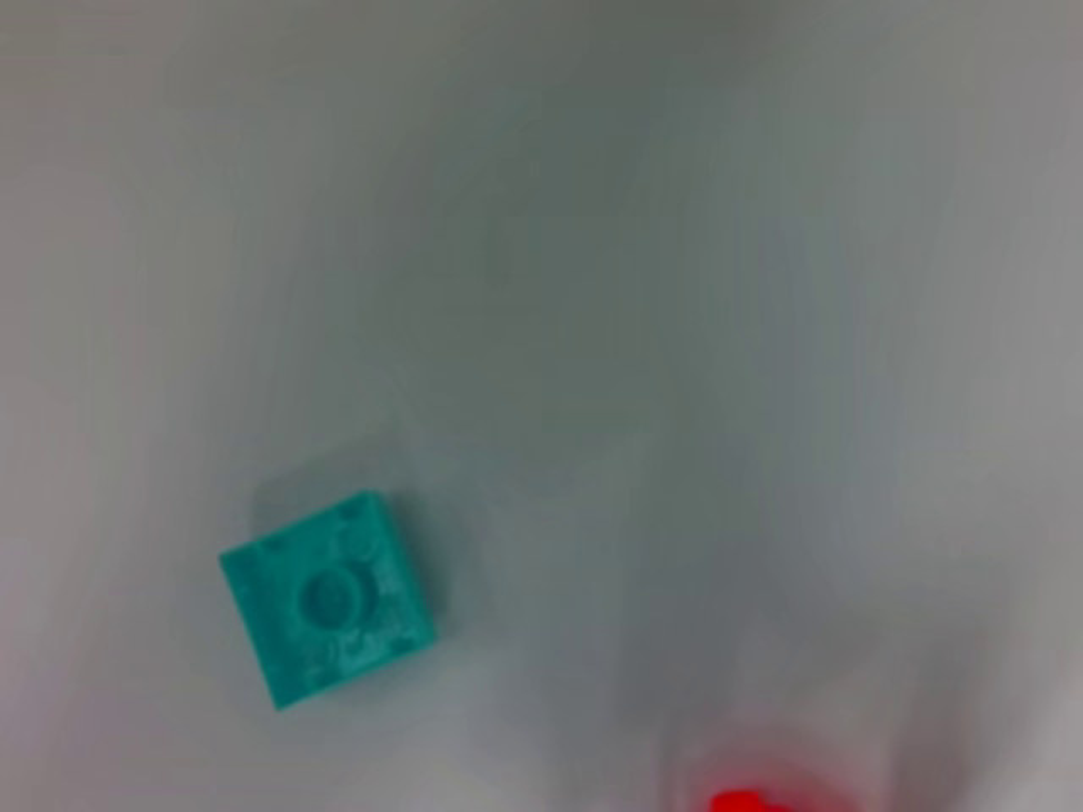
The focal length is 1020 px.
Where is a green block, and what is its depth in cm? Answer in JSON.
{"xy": [325, 587], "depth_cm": 19.9}
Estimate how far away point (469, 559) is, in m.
0.20
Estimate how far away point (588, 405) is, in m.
0.20
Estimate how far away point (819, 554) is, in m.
0.20
